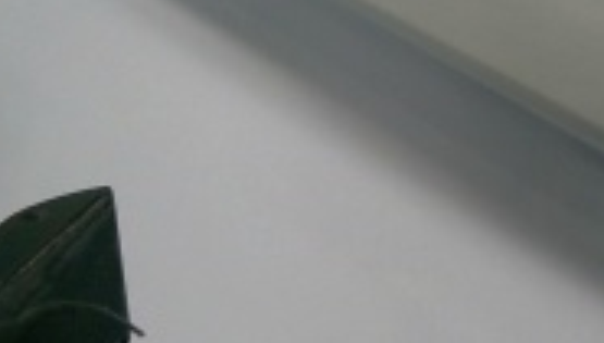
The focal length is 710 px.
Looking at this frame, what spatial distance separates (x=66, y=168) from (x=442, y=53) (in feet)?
0.509

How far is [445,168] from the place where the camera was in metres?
0.250

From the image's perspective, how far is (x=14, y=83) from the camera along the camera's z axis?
327 millimetres

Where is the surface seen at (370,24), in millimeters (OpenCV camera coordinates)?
(29, -61, 295)

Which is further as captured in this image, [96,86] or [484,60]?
[96,86]

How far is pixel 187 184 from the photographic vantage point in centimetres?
27.5

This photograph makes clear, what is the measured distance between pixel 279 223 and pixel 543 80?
0.106 metres

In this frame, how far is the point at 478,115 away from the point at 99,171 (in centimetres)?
14.9

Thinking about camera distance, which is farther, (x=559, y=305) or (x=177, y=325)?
(x=177, y=325)

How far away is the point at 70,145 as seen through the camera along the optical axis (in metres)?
0.300

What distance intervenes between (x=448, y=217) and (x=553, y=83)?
60mm

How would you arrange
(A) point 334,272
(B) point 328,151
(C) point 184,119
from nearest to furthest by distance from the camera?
(A) point 334,272 → (B) point 328,151 → (C) point 184,119

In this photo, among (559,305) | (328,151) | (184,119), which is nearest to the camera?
(559,305)

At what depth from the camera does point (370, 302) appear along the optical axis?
230 mm

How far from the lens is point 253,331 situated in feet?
0.773

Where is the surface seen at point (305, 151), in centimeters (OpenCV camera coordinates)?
(0.2, -0.7, 26.9)

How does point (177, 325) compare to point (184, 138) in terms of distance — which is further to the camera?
point (184, 138)

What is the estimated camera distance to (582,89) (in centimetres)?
23.6

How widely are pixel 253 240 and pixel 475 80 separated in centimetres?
10.3

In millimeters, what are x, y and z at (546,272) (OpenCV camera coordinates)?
(79, 33, 221)

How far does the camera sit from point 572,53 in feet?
0.803

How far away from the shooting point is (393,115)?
267 millimetres
